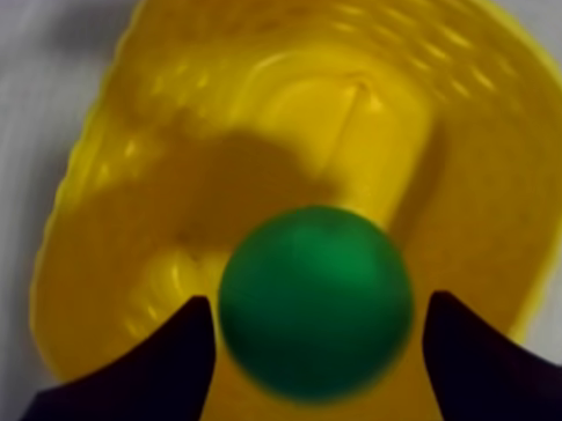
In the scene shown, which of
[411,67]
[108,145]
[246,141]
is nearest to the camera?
[108,145]

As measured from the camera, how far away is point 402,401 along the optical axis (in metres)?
0.193

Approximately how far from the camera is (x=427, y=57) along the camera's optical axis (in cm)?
21.7

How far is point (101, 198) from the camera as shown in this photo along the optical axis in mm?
186

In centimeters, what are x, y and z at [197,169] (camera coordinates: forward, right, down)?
(26.4, -5.0, -2.4)

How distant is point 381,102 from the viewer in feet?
0.858

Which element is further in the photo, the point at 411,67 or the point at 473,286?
the point at 411,67

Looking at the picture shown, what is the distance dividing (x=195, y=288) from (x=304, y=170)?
0.097 meters

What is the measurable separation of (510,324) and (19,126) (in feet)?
1.047

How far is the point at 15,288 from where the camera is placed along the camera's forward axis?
277mm

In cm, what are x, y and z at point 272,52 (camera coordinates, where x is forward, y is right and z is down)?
(25.2, -0.6, -9.3)

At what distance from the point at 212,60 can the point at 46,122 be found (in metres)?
0.135

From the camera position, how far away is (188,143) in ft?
0.822

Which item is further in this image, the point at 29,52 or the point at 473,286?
the point at 29,52

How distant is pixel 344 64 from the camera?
25.7 centimetres

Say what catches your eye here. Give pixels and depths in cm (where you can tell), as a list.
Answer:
- yellow basket [506,143]: 19.7 cm
- green pear [314,298]

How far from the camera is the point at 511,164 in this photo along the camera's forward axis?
0.193 metres

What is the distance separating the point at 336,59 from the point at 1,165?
242 millimetres
